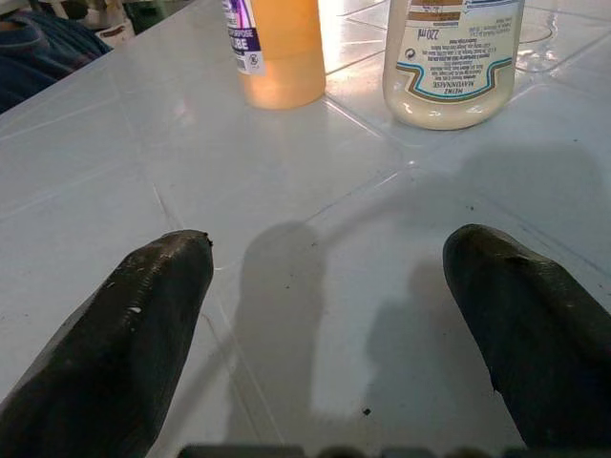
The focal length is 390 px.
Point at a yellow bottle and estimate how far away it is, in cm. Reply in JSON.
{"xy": [277, 43], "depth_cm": 20.3}
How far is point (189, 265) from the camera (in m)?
0.089
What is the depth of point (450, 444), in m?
0.086
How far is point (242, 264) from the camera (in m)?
0.138
